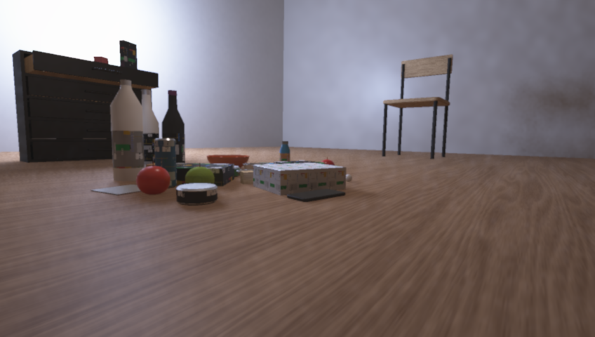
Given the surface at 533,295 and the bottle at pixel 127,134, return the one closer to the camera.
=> The surface at 533,295 is closer to the camera.
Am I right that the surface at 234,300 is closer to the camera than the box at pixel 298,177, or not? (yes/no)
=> Yes
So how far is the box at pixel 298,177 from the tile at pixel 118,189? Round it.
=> Just about 46 centimeters.
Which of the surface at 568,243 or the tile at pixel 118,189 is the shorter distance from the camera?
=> Looks like the surface at 568,243.
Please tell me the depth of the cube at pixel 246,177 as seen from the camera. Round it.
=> Its depth is about 92 centimeters.
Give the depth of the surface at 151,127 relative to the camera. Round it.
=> Somewhere near 106 centimeters.
